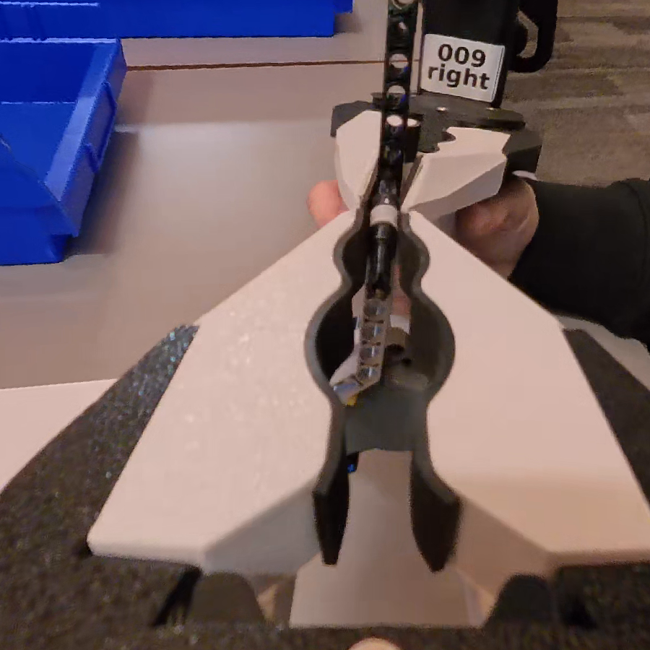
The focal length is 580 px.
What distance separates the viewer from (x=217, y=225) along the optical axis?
394mm

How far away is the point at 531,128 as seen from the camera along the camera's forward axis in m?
1.797

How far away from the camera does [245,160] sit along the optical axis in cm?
44.0

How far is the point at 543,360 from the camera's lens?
3.46 inches

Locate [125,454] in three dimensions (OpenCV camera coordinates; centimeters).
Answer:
(-2.5, 1.6, 7.9)

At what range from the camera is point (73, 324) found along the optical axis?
0.341 m

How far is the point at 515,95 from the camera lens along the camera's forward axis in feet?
6.383

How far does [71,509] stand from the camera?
0.240ft

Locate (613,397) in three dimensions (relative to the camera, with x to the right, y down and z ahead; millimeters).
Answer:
(42, 10, 81)

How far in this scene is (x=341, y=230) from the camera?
0.401ft

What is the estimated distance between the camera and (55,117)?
46.9cm
